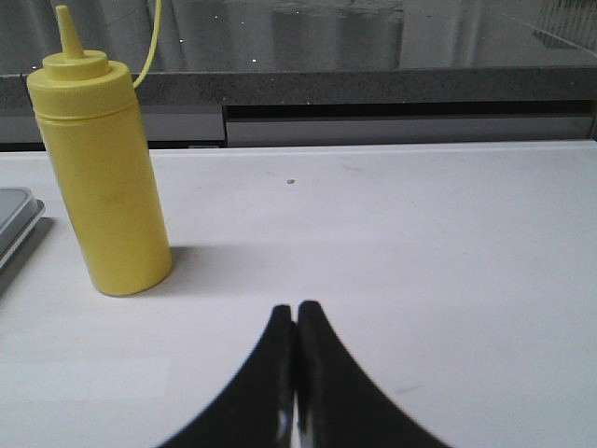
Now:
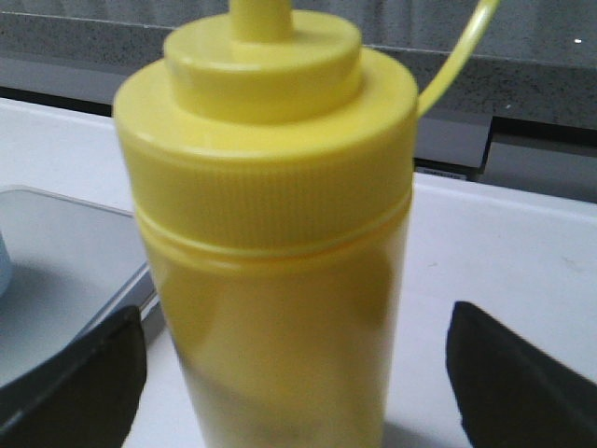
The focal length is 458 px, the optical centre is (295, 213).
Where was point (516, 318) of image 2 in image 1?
[241, 199]
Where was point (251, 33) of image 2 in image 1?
[70, 56]
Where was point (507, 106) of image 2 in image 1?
[223, 99]
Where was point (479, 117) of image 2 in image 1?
[212, 108]
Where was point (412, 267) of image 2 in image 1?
[188, 191]
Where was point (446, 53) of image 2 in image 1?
[183, 73]
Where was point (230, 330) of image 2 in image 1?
[82, 152]
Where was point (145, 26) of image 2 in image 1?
out of view
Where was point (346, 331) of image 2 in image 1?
[124, 151]
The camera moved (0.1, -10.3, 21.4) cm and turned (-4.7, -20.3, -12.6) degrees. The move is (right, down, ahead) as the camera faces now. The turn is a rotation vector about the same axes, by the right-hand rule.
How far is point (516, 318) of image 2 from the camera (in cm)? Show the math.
In image 1: (241, 199)
Lens distortion: small
Without the rotation = (241, 199) rotated by (4.7, 20.3, 12.6) degrees = (413, 167)
Parallax in y = 167 − 318 = -151 px
Pixels from centre = 167 − 213 = -46 px
Depth = (focal length × move down − pixels from centre × move ahead) / parallax = (458 × (-10.3) − (-46) × 21.4) / (-151) = (-4717.4 − (-984.4)) / (-151) = -3733 / (-151) = 24.7 cm
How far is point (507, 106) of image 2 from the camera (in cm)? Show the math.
In image 1: (223, 99)
Lens distortion: small
Without the rotation = (223, 99) rotated by (4.7, 20.3, 12.6) degrees = (419, 60)
Parallax in x = 419 − 507 = -88 px
Pixels from centre = 419 − 295 = 124 px
Depth = (focal length × move right − pixels from centre × move ahead) / parallax = (458 × 0.1 − 124 × 21.4) / (-88) = (45.8 − 2653.6) / (-88) = -2607.8 / (-88) = 29.6 cm
